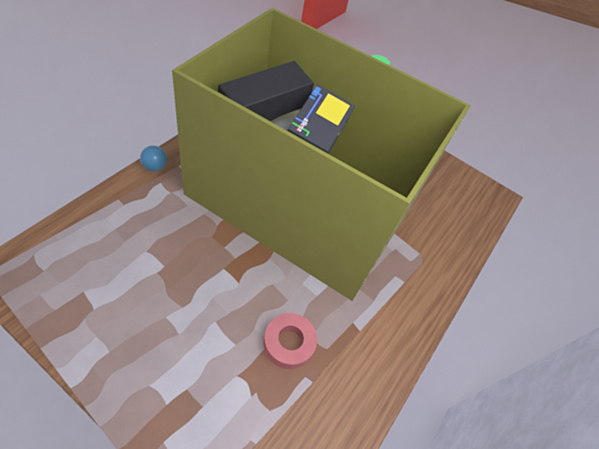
Let me know the depth of the ball seen at 153,158. Report lengths in inches.
=> Depth: 26 inches.
Let me know the depth of the block seen at 270,90. Report lengths in inches.
=> Depth: 21 inches.
Let me know the depth of pixel 248,42. Report lengths in inches.
=> Depth: 23 inches.
Let me know the depth of pixel 171,150. Report lengths in inches.
=> Depth: 28 inches.
Let me know the depth of the box seen at 321,119. Report lengths in inches.
=> Depth: 21 inches.
Let me know the depth of pixel 418,85. Report lengths in inches.
=> Depth: 22 inches.
Estimate the extra distance from the camera to pixel 33,372 compared with pixel 353,55. Report lengths in inches.
=> 28 inches.
